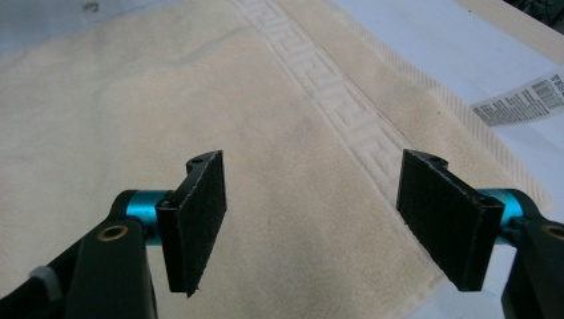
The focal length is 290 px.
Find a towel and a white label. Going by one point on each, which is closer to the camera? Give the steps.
Towel: at (133, 105), depth ≈ 23.8 cm
White label: at (522, 100), depth ≈ 17.4 cm
Depths: 17.4 < 23.8
Closer: white label
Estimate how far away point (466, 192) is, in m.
0.073
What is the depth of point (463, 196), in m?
0.072
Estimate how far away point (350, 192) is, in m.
0.191
